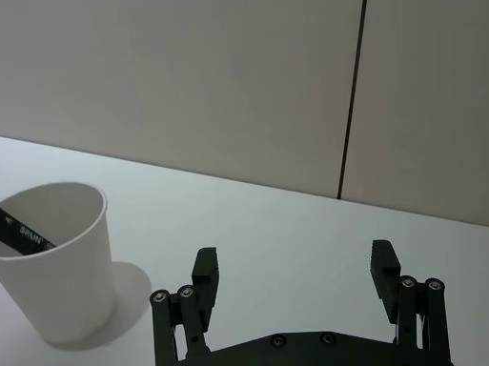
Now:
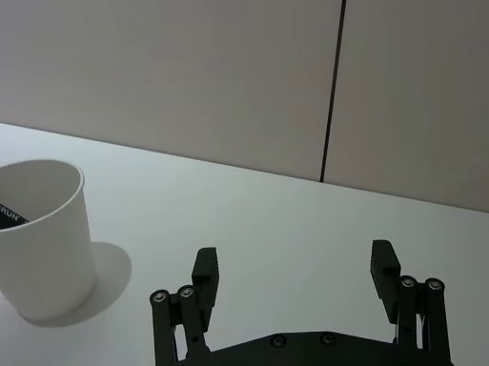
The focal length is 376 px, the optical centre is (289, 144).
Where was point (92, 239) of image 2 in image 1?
[113, 260]
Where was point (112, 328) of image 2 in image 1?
[133, 352]
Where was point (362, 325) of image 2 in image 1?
hidden
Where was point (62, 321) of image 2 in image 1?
[83, 344]
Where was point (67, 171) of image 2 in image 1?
[90, 193]
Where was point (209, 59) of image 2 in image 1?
[226, 78]
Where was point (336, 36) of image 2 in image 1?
[354, 55]
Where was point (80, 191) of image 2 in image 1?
[103, 215]
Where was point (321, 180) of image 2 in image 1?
[339, 197]
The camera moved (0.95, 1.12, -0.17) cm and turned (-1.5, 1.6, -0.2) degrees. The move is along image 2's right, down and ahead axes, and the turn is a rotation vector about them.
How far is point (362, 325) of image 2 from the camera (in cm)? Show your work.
Match in image 1: hidden, so can't triangulate
Depth ≈ 36.3 cm
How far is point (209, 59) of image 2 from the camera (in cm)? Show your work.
Match in image 1: (226, 78)
Lens distortion: small
With the camera's turn undone = (226, 78) rotated by (1.5, -1.6, 0.2) degrees = (215, 67)
Shift in y = 67 - 59 = 8 px, too small to triangulate
Depth ≈ 49.9 cm
